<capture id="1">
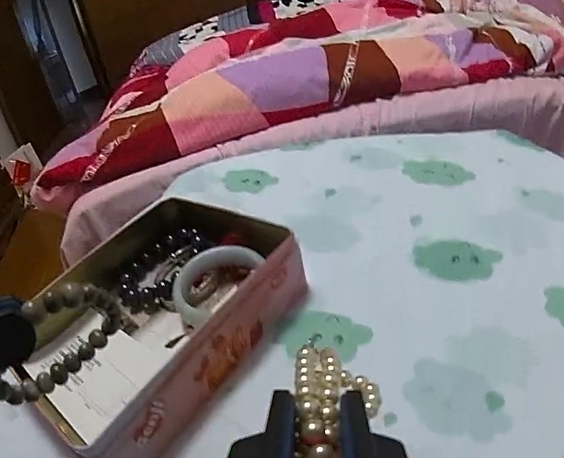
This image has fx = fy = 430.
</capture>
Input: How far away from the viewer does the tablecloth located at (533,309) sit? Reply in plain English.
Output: In camera coordinates, the tablecloth located at (533,309) has a depth of 23.6 centimeters.
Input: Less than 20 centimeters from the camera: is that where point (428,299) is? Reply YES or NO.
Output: NO
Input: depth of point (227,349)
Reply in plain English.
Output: In camera coordinates, point (227,349) has a depth of 24.7 centimeters.
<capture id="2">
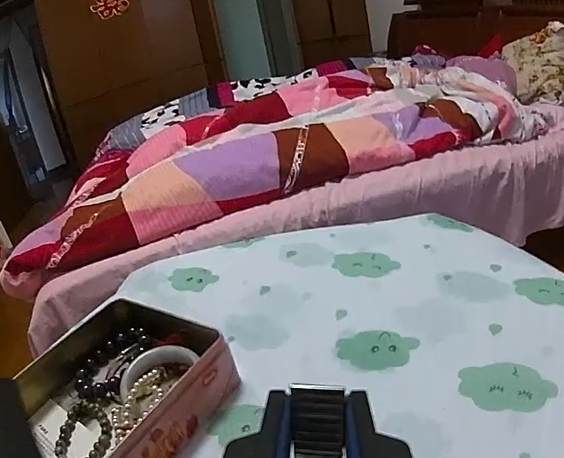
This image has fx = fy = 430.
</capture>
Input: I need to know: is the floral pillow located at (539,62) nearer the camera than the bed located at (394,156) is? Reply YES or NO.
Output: NO
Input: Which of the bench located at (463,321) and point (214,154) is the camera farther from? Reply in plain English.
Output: Seen from the camera, of the bench located at (463,321) and point (214,154) the further one is point (214,154).
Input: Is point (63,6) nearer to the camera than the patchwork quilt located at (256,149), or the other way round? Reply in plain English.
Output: Between point (63,6) and the patchwork quilt located at (256,149), the nearer to the camera turns out to be the patchwork quilt located at (256,149).
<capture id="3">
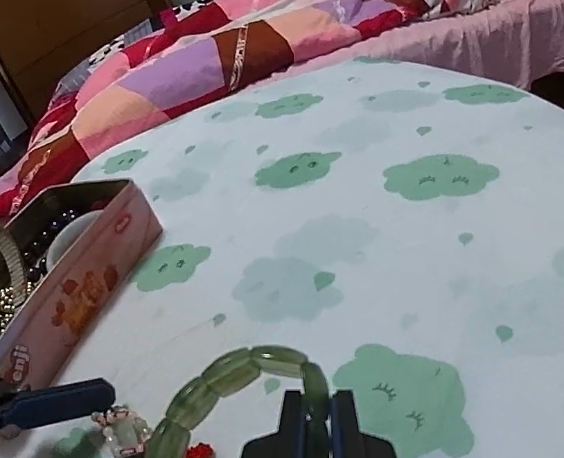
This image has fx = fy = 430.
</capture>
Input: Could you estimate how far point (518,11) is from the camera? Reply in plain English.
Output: Point (518,11) appears at a camera distance of 107.0 centimeters.
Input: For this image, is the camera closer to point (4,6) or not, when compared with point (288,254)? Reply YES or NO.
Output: NO
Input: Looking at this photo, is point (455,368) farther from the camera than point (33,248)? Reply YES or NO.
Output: NO
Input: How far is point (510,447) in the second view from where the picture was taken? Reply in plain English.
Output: The range from the camera to point (510,447) in the second view is 20.5 centimeters.
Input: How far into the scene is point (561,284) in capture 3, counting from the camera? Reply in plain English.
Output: Point (561,284) in capture 3 lies at roughly 15.6 centimeters from the camera.
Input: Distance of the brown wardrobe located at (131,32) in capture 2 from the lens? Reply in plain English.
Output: The camera is separated from the brown wardrobe located at (131,32) in capture 2 by 290.9 centimeters.
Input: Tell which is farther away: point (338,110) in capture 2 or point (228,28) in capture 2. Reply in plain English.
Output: Of point (338,110) in capture 2 and point (228,28) in capture 2, the more distant from the viewpoint is point (228,28) in capture 2.
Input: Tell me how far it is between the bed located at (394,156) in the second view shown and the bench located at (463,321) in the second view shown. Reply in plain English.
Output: Measured in 3D, the distance from the bed located at (394,156) in the second view shown to the bench located at (463,321) in the second view shown is 85.2 centimeters.
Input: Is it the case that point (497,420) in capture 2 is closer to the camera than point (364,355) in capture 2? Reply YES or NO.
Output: YES
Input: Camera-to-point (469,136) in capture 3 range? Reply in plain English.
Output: From where the picture was taken, point (469,136) in capture 3 is about 26.8 centimeters away.
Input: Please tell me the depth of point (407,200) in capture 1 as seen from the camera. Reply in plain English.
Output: The z-distance from the camera to point (407,200) in capture 1 is 35.9 centimeters.
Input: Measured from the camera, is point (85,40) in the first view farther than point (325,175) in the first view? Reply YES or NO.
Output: YES
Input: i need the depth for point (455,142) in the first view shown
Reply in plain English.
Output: The camera sees point (455,142) in the first view shown at a depth of 41.8 centimeters.
